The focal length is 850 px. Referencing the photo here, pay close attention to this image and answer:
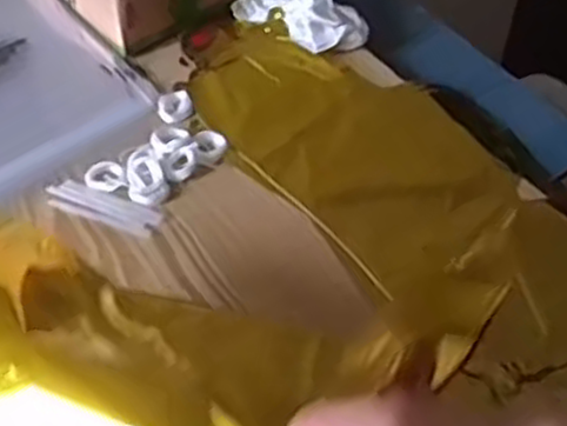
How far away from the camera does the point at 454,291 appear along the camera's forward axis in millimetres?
573

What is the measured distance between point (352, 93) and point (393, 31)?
104mm

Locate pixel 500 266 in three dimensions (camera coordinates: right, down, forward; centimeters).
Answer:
(15.2, 3.7, 59.0)

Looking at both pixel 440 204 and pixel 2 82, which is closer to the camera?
pixel 440 204

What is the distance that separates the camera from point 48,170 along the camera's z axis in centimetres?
65.2

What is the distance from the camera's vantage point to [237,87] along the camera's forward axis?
2.312ft

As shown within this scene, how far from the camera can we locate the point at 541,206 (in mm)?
620

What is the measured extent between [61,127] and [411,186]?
27.7 centimetres

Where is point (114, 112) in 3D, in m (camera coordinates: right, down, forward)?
(-0.133, -0.081, 0.682)

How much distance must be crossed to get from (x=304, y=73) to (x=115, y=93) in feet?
0.509

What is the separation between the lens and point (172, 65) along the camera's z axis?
72.0 centimetres

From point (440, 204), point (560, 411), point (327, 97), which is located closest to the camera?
point (560, 411)

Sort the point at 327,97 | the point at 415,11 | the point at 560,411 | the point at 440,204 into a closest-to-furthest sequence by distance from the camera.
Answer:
the point at 560,411
the point at 440,204
the point at 327,97
the point at 415,11

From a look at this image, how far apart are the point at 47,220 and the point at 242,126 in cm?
16.6

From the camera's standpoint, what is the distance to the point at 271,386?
53.9 cm

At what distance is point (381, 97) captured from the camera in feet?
2.282

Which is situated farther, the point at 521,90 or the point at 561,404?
the point at 521,90

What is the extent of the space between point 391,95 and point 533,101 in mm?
141

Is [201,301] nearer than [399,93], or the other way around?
[201,301]

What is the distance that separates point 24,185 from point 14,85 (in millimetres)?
105

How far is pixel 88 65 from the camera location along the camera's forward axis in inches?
28.03

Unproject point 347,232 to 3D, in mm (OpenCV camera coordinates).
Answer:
(47, 13, 615)

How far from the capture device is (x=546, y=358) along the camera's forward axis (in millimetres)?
564
